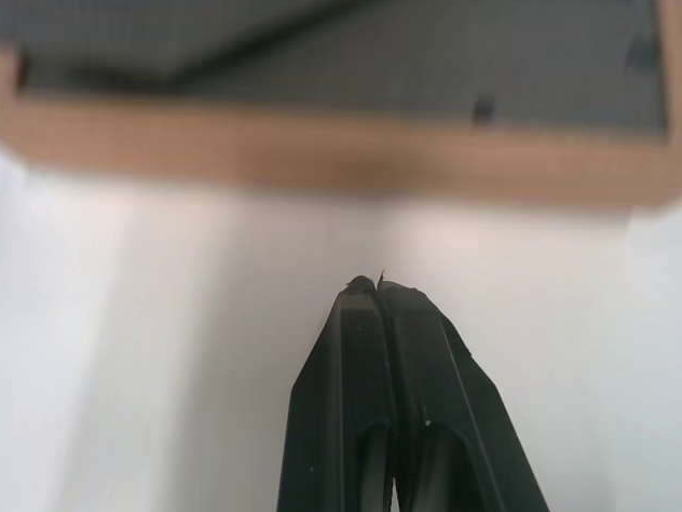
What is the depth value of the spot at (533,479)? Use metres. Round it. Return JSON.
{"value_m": 0.06}
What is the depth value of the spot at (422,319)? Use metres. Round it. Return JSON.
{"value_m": 0.07}
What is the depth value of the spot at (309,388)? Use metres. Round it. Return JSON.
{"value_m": 0.06}
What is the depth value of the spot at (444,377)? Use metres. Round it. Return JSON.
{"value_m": 0.06}
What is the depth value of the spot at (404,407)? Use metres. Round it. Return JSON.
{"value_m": 0.06}
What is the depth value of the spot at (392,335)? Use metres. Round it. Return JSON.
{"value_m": 0.07}
